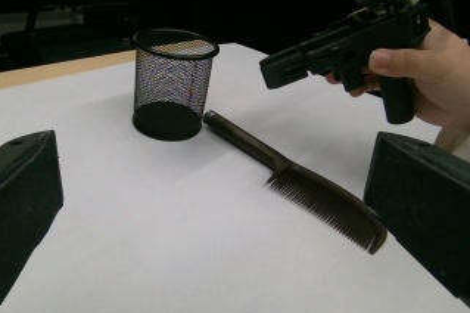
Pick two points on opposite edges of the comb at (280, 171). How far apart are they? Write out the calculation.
Actual size ≈ 21.3 cm
Endpoints: (205, 122), (385, 240)
Size in the image = √((385 − 205)² + (240 − 122)²) = 215 px
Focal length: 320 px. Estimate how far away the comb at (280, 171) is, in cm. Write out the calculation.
Depth = focal length × actual size / size in the image = 320 × 21.3 / 215 = 31.7 cm
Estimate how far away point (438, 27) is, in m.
0.264
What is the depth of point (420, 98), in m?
0.301
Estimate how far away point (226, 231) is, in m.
0.260
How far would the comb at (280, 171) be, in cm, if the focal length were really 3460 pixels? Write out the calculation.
Depth = focal length × actual size / size in the image = 3460 × 21.3 / 215 = 342.8 cm
